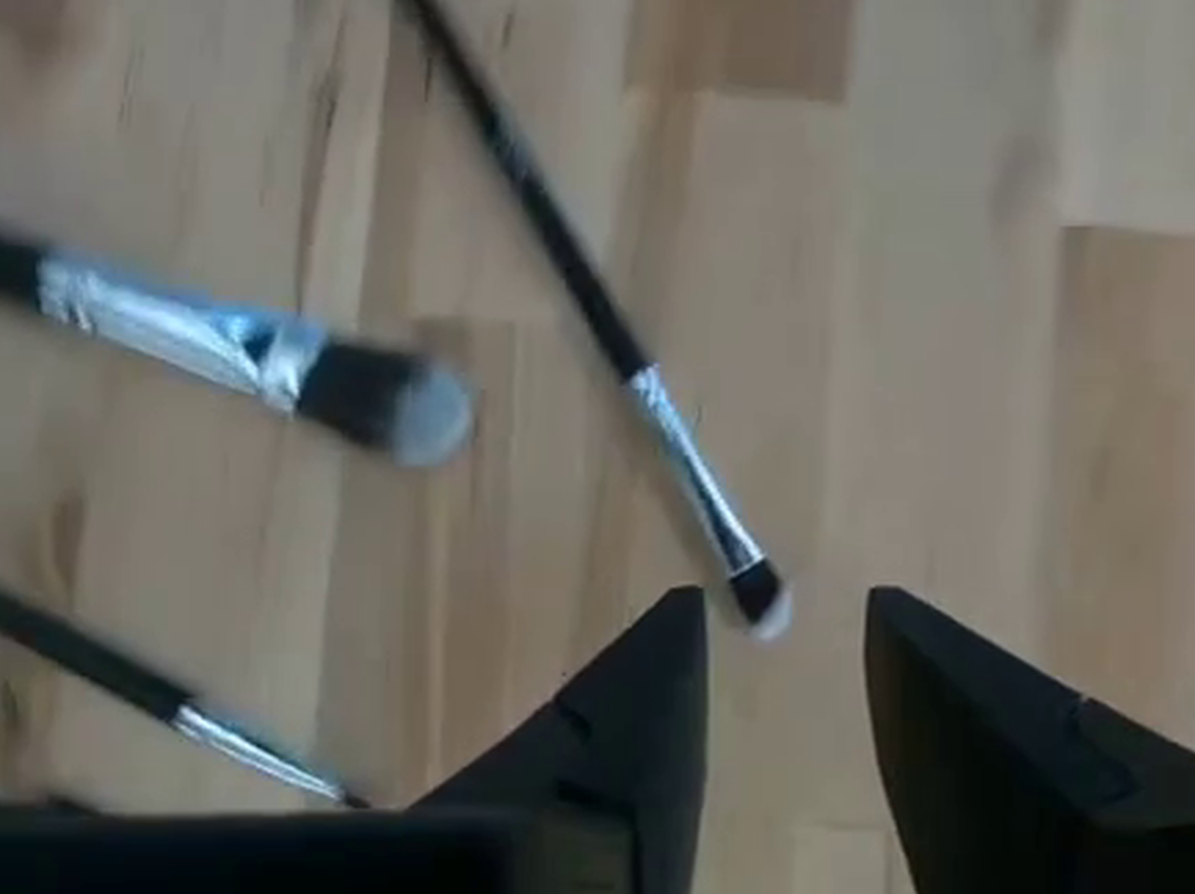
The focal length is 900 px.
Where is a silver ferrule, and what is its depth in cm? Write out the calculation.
Location: (247, 346)
Edge pixels: (43, 267), (307, 371)
Size in the image = sqrt((307 - 43)**2 + (371 - 267)**2) = 284 px
Real size ~ 4.8 cm
Distance = focal length * real size / size in the image = 900 * 4.8 / 284 = 15.2 cm
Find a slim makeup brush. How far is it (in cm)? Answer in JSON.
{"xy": [31, 627], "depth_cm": 15.5}
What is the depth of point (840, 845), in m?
0.164
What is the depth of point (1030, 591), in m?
0.170
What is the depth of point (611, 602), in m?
0.164
